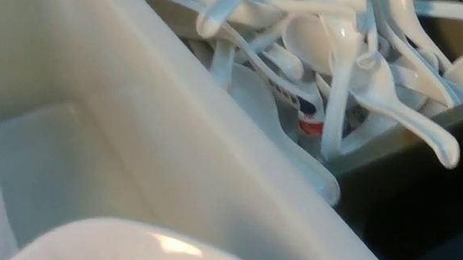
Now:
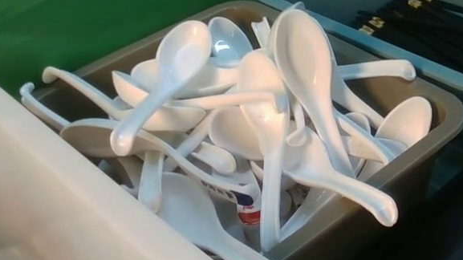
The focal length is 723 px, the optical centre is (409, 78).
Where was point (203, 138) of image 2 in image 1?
[275, 39]
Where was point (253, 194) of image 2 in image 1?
[317, 105]
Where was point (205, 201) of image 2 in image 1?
[268, 100]
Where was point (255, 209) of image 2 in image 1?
[316, 120]
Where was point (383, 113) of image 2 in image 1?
[451, 57]
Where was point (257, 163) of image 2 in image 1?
[323, 76]
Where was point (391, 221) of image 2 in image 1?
[452, 163]
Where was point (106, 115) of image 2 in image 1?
out of view
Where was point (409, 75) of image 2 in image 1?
out of view
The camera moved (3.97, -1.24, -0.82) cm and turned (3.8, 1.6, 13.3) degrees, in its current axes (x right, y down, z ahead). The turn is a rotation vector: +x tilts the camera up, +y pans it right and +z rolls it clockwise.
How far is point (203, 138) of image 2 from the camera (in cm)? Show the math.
Match in image 1: (275, 39)
Lens distortion: small
With the camera's turn undone = (275, 39) rotated by (-3.8, -1.6, -13.3) degrees = (254, 121)
Shift in x = 254 − 203 = 51 px
Pixels from centre = 254 − 409 = -155 px
Depth = (focal length × move right − pixels from centre × move ahead) ÷ shift = (723 × 3.97 − (-155) × (-0.82)) ÷ 51 = (2870.31 − 127.1) ÷ 51 = 2743.21 ÷ 51 = 53.8 cm
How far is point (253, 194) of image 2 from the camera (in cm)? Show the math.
Match in image 1: (317, 105)
Lens distortion: small
With the camera's turn undone = (317, 105) rotated by (-3.8, -1.6, -13.3) degrees = (310, 176)
Shift in x = 310 − 253 = 57 px
Pixels from centre = 310 − 409 = -99 px
Depth = (focal length × move right − pixels from centre × move ahead) ÷ shift = (723 × 3.97 − (-99) × (-0.82)) ÷ 57 = (2870.31 − 81.18) ÷ 57 = 2789.13 ÷ 57 = 48.9 cm
